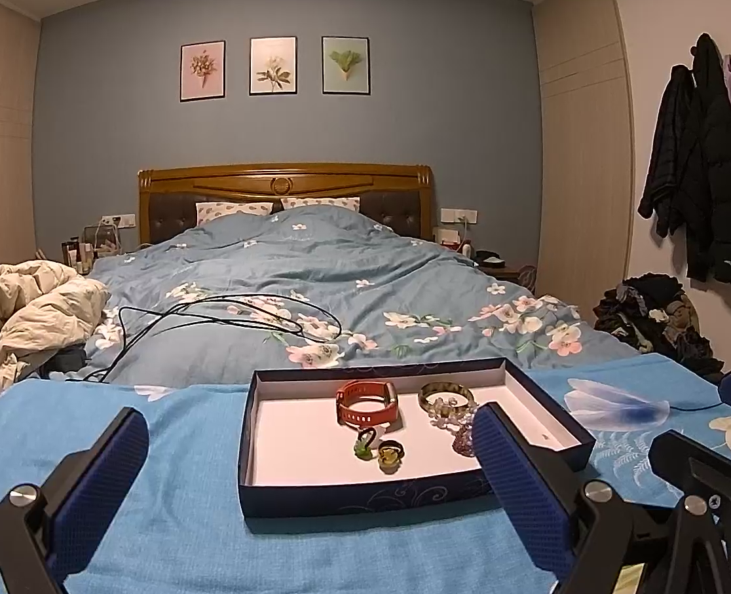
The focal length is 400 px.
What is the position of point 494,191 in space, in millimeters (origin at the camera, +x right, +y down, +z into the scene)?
(886, -700, 2567)

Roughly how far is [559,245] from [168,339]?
2486 millimetres

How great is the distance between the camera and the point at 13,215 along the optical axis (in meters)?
1.876

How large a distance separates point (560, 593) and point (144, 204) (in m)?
2.616

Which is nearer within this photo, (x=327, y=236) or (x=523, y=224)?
(x=327, y=236)

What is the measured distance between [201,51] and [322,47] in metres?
0.772

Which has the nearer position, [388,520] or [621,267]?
[388,520]

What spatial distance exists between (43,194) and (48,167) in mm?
199

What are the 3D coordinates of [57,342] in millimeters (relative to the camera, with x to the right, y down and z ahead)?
(-610, 94, 630)

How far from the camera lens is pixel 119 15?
185.6 centimetres

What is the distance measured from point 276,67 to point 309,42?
273mm

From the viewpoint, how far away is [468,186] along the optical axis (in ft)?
8.308

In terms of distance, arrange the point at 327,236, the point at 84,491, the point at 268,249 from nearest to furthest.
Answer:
the point at 84,491 < the point at 268,249 < the point at 327,236

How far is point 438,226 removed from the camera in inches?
101.36

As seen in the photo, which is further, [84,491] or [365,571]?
[365,571]

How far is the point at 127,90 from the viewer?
2033 millimetres

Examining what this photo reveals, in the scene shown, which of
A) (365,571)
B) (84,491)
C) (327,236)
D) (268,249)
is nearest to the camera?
(84,491)

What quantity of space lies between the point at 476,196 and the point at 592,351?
6.454 ft

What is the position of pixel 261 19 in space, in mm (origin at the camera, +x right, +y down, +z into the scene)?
(-598, -1762, 2054)

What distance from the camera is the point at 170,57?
202.7cm

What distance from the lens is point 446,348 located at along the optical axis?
857mm

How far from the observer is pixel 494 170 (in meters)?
2.528

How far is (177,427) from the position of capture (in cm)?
34.3
